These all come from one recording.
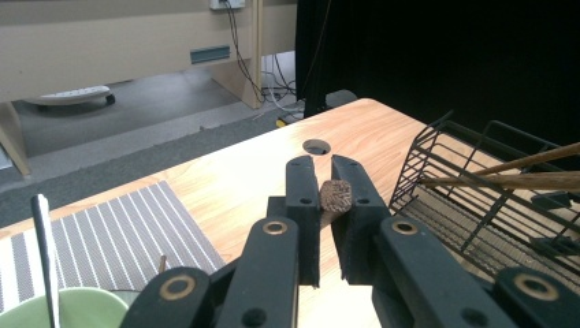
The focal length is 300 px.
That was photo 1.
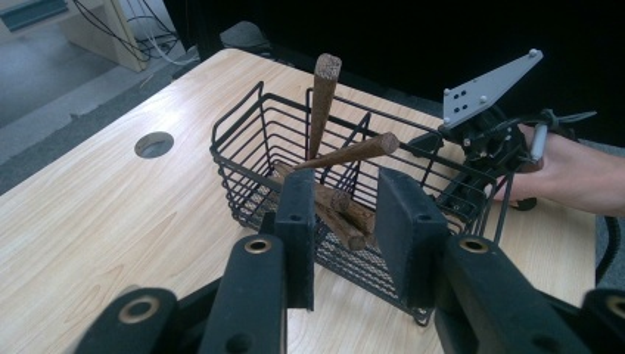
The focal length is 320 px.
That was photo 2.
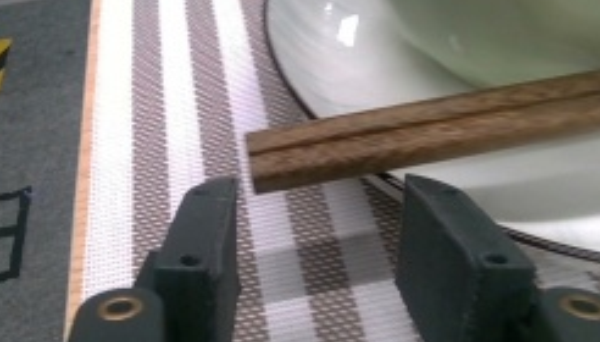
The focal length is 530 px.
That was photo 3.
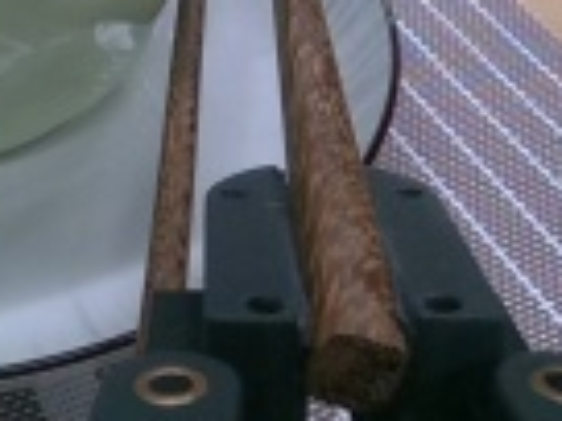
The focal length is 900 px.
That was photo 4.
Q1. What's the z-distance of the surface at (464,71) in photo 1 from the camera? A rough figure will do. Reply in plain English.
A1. From the lens, the surface at (464,71) in photo 1 is about 1.20 m away.

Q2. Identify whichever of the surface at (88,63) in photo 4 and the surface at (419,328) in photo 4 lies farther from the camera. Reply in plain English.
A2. Of the surface at (88,63) in photo 4 and the surface at (419,328) in photo 4, the one sitting further away is the surface at (88,63) in photo 4.

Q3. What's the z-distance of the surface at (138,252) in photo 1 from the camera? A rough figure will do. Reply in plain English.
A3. The camera is separated from the surface at (138,252) in photo 1 by 0.33 m.

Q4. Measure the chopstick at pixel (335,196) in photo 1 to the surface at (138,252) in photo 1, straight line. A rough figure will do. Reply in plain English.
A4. The distance of the chopstick at pixel (335,196) in photo 1 from the surface at (138,252) in photo 1 is about 0.32 m.

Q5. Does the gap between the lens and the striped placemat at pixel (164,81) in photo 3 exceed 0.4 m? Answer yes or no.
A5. No

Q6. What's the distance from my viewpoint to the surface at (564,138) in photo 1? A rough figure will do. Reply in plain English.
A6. Judging by eye, the surface at (564,138) in photo 1 is 1.01 m from the camera.

